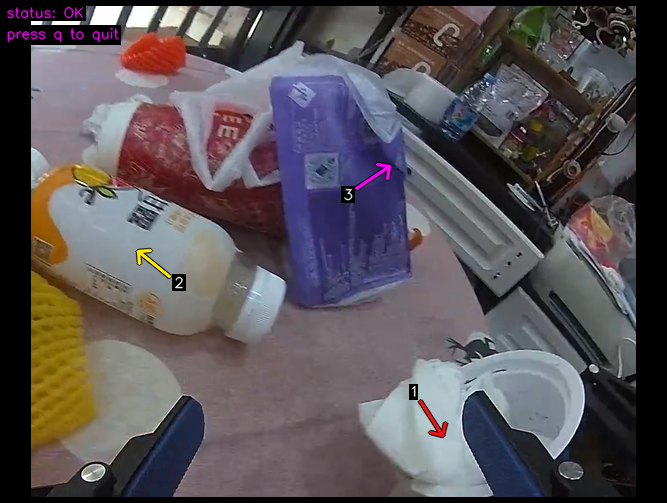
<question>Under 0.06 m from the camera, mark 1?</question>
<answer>no</answer>
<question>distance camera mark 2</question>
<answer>Mark 2 sits about 0.135 m away.</answer>
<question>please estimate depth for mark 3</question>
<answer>0.221 m.</answer>
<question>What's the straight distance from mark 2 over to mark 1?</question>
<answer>Just about 0.141 m.</answer>
